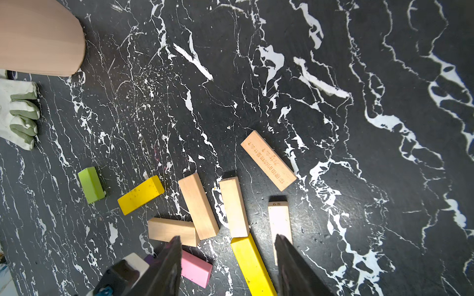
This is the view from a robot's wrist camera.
Query: The tan block at [282, 176]: how wide, in cm?
Result: roughly 2.5 centimeters
Query: What's the green block at [94, 193]'s width, in cm?
Result: 3.6 centimeters or so.
Query: In the real world, how long is the tan block at [282, 176], in cm?
Result: Approximately 7.5 centimeters.
